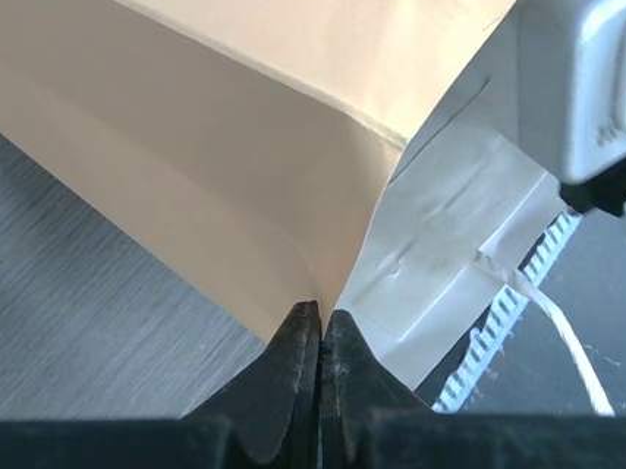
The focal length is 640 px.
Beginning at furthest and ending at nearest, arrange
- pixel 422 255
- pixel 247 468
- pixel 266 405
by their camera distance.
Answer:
pixel 422 255 > pixel 266 405 > pixel 247 468

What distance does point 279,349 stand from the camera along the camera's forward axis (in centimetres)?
10.9

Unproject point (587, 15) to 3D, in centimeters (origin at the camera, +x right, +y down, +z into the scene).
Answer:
(4.7, -3.7, 10.7)

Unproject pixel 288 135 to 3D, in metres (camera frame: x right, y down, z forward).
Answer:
(-0.004, -0.017, 0.110)

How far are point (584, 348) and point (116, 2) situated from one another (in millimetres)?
495

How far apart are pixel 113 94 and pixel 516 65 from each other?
8.6 cm

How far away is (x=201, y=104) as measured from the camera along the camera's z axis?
0.120m

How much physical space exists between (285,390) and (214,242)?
7.5 centimetres

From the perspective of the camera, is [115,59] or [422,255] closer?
[115,59]

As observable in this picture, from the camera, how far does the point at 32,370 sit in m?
0.314

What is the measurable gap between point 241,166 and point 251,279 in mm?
42

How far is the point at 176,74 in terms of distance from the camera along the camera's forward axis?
11.8cm

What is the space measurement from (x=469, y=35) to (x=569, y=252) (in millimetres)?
447

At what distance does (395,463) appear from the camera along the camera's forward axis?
1.31 inches

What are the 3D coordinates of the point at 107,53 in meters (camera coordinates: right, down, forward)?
(-0.041, -0.037, 0.129)

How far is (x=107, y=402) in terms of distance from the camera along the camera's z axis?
0.332 metres

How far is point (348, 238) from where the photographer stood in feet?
0.388

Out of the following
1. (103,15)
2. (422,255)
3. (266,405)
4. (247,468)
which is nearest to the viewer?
(247,468)

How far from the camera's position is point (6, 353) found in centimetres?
30.9

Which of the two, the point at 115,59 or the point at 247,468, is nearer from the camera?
the point at 247,468

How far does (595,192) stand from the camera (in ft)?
0.433

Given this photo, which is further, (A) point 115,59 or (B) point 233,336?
(B) point 233,336

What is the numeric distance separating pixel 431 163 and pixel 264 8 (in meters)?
0.142
